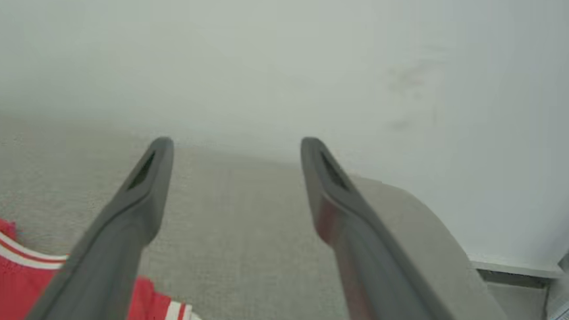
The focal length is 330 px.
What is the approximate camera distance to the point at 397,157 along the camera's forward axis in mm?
666

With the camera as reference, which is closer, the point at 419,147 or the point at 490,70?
the point at 490,70

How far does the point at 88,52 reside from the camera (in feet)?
1.653

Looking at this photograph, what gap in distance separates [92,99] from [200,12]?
0.267m

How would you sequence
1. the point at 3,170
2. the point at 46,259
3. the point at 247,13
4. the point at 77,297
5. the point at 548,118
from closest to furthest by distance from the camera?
the point at 77,297
the point at 46,259
the point at 3,170
the point at 247,13
the point at 548,118

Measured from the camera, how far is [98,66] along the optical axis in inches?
20.45

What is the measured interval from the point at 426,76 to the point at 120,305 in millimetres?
607

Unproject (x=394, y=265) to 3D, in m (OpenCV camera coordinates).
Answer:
(0.022, 0.021, 0.071)

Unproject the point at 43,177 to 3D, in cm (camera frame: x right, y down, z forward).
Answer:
(-25.1, 2.0, 30.2)

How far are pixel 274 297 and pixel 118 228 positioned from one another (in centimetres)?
22.9

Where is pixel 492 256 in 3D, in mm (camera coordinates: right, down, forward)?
(482, 223, 838)

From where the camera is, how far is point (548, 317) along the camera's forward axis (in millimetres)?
803

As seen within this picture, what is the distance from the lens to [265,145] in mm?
630

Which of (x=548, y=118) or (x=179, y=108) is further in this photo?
(x=548, y=118)

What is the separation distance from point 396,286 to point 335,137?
1.877ft

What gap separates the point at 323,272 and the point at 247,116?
13.73 inches

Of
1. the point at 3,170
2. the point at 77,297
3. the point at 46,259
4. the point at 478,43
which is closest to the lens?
the point at 77,297

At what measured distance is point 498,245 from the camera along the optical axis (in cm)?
81.9

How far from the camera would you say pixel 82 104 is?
1.817ft

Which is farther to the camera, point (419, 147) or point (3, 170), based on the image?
point (419, 147)

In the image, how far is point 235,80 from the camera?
0.555 m

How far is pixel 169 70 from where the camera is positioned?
0.534 meters

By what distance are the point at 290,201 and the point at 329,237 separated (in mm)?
302
